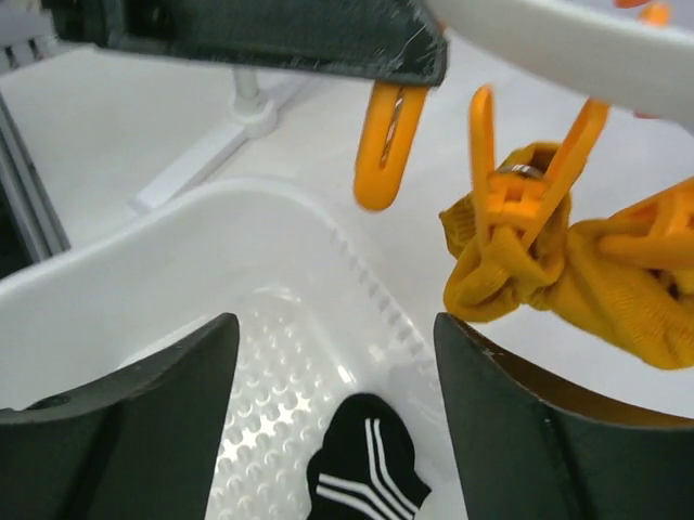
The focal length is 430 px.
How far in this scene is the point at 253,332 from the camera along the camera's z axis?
1.334 feet

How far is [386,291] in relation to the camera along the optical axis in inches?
11.22

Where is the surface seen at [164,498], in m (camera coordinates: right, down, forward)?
(-0.038, 0.049, 0.087)

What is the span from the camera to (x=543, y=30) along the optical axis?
0.071 m

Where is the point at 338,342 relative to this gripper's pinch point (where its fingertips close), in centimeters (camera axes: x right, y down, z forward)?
(-0.4, 5.5, 25.5)

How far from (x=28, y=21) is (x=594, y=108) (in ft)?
2.391

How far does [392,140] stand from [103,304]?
293mm

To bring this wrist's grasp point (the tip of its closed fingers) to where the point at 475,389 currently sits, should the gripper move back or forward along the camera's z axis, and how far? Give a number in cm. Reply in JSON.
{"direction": "back", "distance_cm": 4.4}

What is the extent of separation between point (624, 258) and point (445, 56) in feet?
0.239

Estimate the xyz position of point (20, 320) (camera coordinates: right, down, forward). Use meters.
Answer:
(-0.221, 0.038, 0.284)

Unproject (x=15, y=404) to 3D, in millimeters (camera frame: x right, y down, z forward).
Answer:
(-242, 103, 306)

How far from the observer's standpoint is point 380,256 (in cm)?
29.6

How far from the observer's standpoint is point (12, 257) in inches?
16.51

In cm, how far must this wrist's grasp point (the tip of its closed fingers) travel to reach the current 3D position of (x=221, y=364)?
4.2

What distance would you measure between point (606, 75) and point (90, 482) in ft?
0.340

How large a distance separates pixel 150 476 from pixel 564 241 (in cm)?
12.4

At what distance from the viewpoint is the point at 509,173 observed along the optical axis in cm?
12.3

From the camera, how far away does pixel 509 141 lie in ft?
1.682

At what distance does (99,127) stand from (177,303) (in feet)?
0.870

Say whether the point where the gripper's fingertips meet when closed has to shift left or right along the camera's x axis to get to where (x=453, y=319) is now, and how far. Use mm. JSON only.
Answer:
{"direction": "right", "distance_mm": 38}

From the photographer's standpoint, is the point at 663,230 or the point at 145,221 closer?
the point at 663,230

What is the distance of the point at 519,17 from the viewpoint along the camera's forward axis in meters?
0.072

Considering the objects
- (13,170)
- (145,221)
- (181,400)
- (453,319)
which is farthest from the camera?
(13,170)

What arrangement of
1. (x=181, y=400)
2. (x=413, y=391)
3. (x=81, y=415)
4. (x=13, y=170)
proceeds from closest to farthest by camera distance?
(x=81, y=415)
(x=181, y=400)
(x=413, y=391)
(x=13, y=170)

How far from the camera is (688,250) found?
99 mm

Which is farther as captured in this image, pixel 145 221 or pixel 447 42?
pixel 145 221

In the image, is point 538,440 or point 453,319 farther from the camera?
point 453,319
